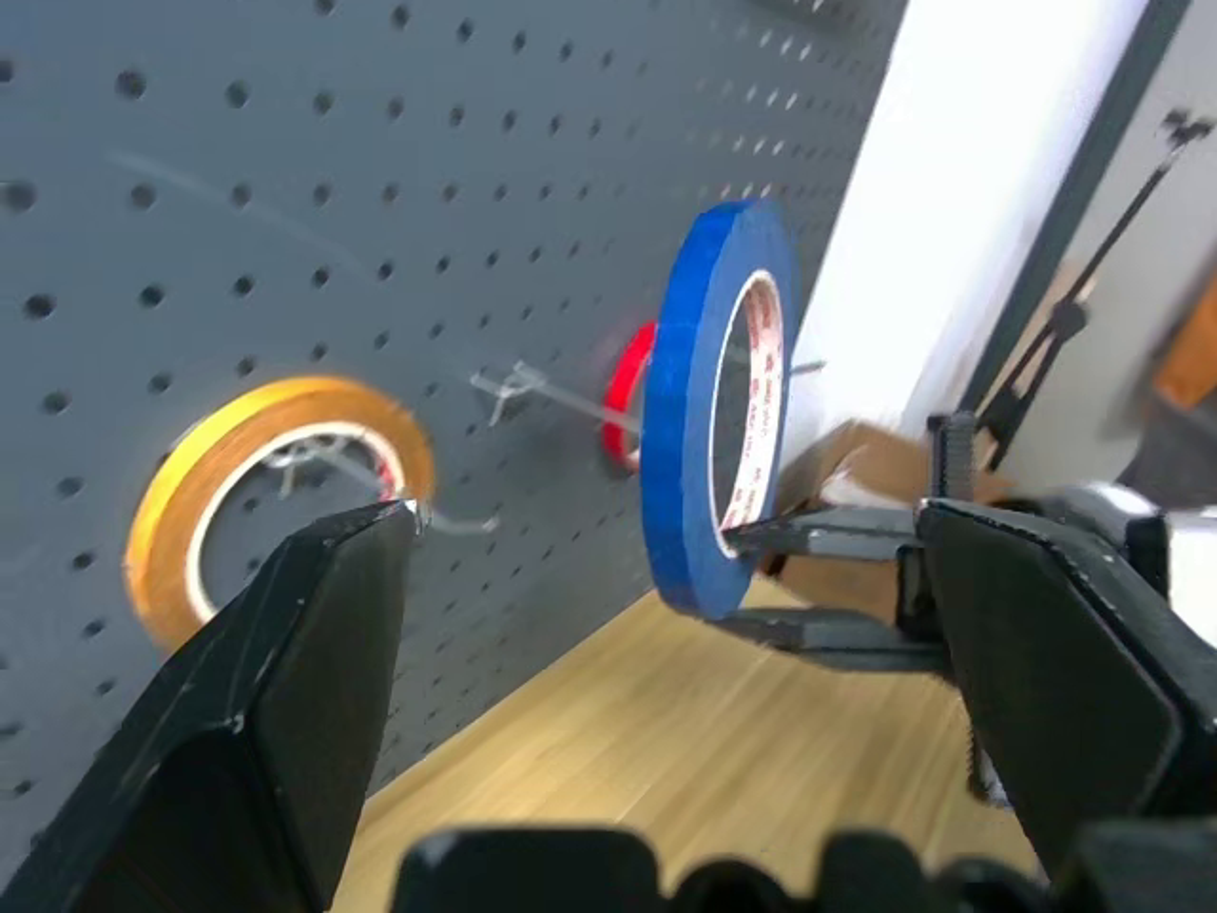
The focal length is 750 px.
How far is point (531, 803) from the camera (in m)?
0.383
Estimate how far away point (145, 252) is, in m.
0.179
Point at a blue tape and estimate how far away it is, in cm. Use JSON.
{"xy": [736, 238], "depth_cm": 17.8}
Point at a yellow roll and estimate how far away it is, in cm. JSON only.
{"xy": [289, 409], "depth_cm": 21.8}
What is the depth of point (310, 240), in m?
0.211
